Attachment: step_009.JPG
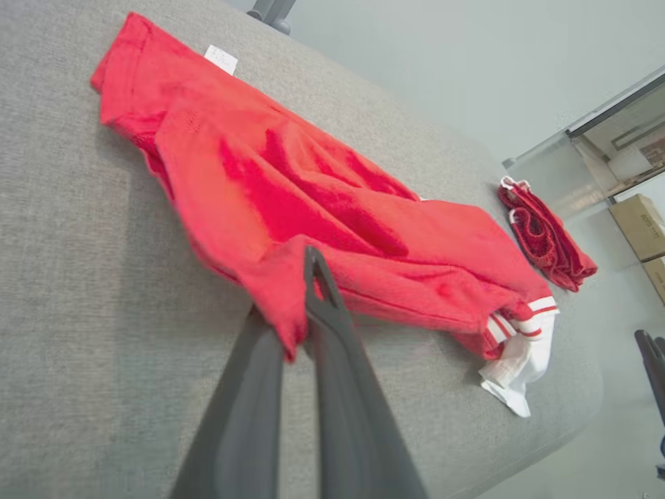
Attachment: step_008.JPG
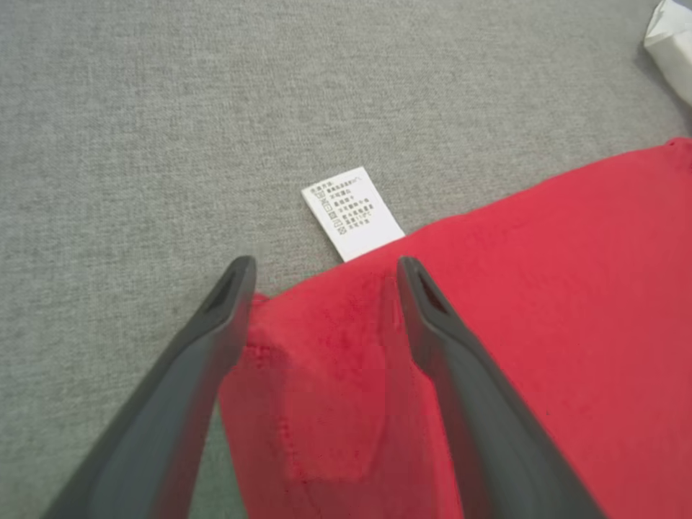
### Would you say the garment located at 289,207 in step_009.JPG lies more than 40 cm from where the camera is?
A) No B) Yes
A

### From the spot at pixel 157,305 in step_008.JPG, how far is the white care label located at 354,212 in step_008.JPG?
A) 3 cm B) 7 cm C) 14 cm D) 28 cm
B

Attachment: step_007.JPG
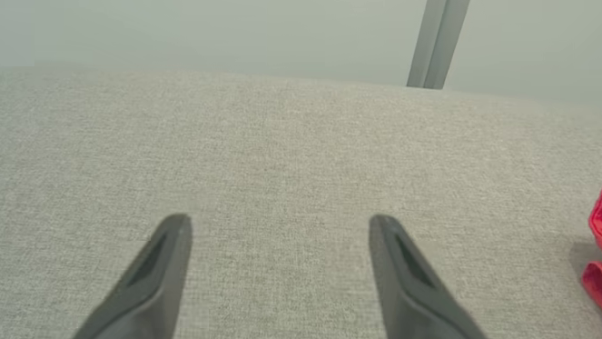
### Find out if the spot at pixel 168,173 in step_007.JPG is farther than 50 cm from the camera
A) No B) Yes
A

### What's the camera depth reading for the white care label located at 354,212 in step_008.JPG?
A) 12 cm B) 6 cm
A

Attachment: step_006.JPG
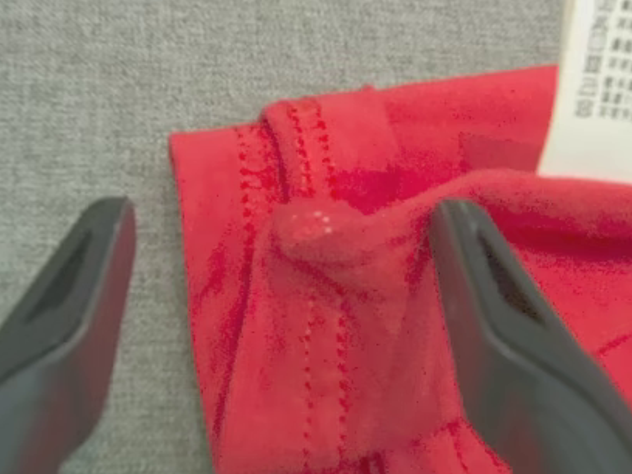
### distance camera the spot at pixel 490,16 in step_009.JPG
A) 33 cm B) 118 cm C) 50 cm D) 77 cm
D

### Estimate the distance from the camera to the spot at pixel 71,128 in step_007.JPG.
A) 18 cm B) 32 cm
B

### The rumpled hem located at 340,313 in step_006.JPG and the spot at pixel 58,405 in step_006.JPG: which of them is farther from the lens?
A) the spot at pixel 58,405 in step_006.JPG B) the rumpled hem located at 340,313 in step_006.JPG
B

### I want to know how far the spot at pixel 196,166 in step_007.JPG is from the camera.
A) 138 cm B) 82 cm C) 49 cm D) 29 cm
D

